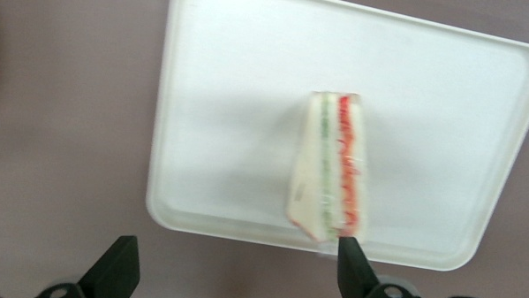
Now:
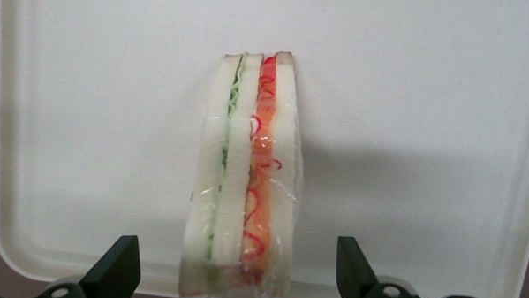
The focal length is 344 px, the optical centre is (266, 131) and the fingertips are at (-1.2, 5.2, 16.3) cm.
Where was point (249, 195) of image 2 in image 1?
[343, 189]
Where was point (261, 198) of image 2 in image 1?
[351, 192]
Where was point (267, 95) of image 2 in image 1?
[345, 126]
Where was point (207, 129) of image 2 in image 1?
[311, 146]
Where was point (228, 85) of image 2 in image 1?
[319, 115]
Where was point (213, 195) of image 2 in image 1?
[322, 189]
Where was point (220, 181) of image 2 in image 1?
[324, 180]
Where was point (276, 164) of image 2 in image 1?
[357, 172]
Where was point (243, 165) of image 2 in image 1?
[337, 171]
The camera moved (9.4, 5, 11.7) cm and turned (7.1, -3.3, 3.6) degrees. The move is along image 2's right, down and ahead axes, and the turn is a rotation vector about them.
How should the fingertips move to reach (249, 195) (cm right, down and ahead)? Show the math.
In image 1: (343, 189)
Lens distortion: small
With the camera's turn undone = (343, 189) rotated by (-7.1, 3.3, -3.6) degrees = (372, 229)
Parallax in x = 372 - 249 = 123 px
Pixels from centre = 372 - 266 = 106 px
Depth = (focal length * move right - pixels from centre * move ahead) / parallax = (344 * 9.4 - 106 * 11.7) / 123 = (3233.6 - 1240.2) / 123 = 1993.4 / 123 = 16.2 cm
Right of the camera = (x - centre x) * depth / focal length = (249 - 266) * 16.2 / 344 = -0.8 cm
Down from the camera = (y - centre y) * depth / focal length = (195 - 131) * 16.2 / 344 = 3.0 cm
Offset = (right, down, depth) - fingertips = (-0.8, 3.0, 16.2) - (-1.2, 5.2, 16.3) = (0.4, -2.2, -0.1) cm
Between the fingers? no
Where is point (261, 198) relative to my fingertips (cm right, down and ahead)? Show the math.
In image 1: (351, 192)
Lens distortion: small
With the camera's turn undone = (351, 192) rotated by (-7.1, 3.3, -3.6) degrees = (380, 232)
Parallax in x = 380 - 261 = 119 px
Pixels from centre = 380 - 266 = 114 px
Depth = (focal length * move right - pixels from centre * move ahead) / parallax = (344 * 9.4 - 114 * 11.7) / 119 = (3233.6 - 1333.8) / 119 = 1899.8 / 119 = 16.0 cm
Right of the camera = (x - centre x) * depth / focal length = (261 - 266) * 16.0 / 344 = -0.2 cm
Down from the camera = (y - centre y) * depth / focal length = (198 - 131) * 16.0 / 344 = 3.1 cm
Offset = (right, down, depth) - fingertips = (-0.2, 3.1, 16.0) - (-1.2, 5.2, 16.3) = (1.0, -2.1, -0.3) cm
Between the fingers? no
